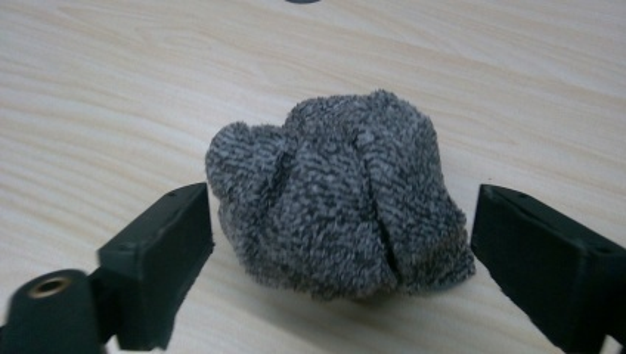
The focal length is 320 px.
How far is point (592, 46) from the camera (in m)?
0.203
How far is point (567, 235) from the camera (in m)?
0.068
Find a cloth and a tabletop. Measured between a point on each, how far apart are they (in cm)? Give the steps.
Cloth: pixel (340, 195), depth: about 10.2 cm
Tabletop: pixel (111, 111), depth: about 20.4 cm
Gap across the image: about 14.6 cm
Depth gap = 20.4 - 10.2 = 10.2 cm
Total distance = sqrt(gap across the image^2 + depth gap^2) = sqrt(14.6^2 + 10.2^2) = 17.8 cm
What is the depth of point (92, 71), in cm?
22.0
